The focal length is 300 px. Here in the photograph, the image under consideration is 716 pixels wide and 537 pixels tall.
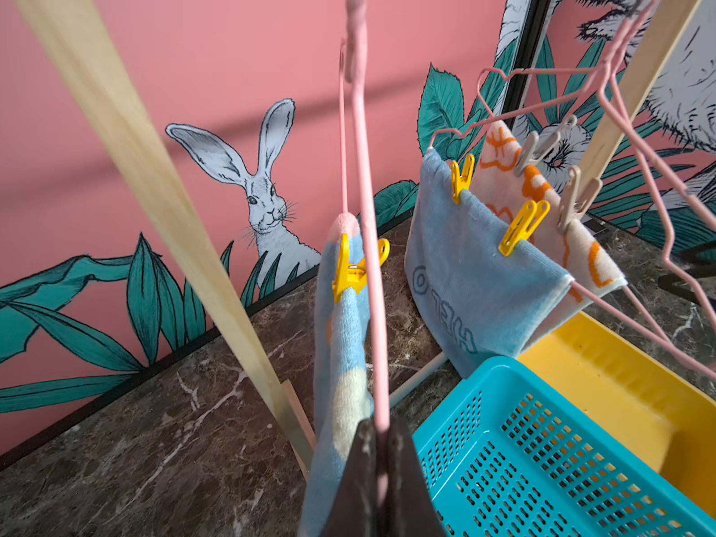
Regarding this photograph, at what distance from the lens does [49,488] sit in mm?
386

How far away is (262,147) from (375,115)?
0.700 ft

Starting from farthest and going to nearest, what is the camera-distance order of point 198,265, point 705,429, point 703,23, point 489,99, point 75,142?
point 489,99 → point 703,23 → point 705,429 → point 75,142 → point 198,265

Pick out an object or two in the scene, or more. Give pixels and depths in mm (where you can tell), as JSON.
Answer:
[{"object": "yellow clothespin", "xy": [349, 272]}, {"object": "cream-orange towel", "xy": [578, 246], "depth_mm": 274}, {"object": "pink hanger", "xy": [363, 186]}, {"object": "blue towel", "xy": [466, 279], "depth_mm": 355}]

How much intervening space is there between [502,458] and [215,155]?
1.666 ft

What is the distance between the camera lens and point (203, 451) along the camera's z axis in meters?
0.40

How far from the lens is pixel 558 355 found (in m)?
0.44

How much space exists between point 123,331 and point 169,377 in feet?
0.28

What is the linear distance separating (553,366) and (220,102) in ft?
1.85

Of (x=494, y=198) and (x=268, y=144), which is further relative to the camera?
(x=268, y=144)

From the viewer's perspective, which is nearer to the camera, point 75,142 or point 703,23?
point 75,142

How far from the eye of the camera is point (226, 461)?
38.9 centimetres

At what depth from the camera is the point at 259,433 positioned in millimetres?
407

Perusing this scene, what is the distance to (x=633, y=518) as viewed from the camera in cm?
27.8

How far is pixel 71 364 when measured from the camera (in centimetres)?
42.5

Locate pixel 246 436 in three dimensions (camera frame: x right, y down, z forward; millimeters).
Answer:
(-143, 204, 406)

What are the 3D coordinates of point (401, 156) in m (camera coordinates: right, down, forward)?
(0.093, -0.221, 0.624)

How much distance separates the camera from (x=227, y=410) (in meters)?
0.43
